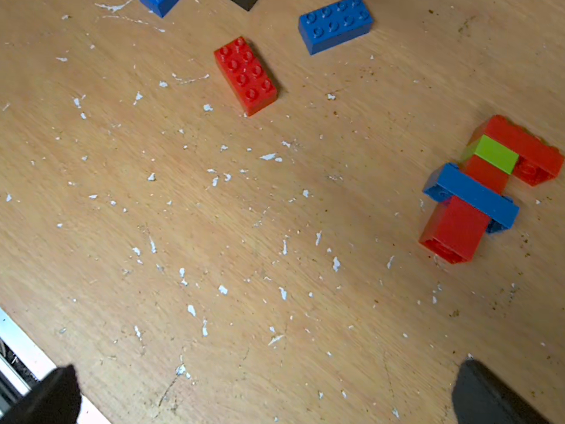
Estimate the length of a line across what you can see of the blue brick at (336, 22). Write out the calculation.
True span ≈ 6.7 cm
Edges: (302, 37), (368, 10)
Span in pixels = √((368 − 302)² + (37 − 10)²) = 71 px
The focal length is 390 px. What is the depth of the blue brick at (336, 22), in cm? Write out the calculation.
Depth = focal length × true span ÷ span in pixels = 390 × 6.7 ÷ 71 = 36.8 cm
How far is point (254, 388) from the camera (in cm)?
30.4
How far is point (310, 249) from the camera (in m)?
0.333
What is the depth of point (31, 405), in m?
0.085
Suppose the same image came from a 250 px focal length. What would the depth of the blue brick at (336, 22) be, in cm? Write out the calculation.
Depth = focal length × true span ÷ span in pixels = 250 × 6.7 ÷ 71 = 23.6 cm
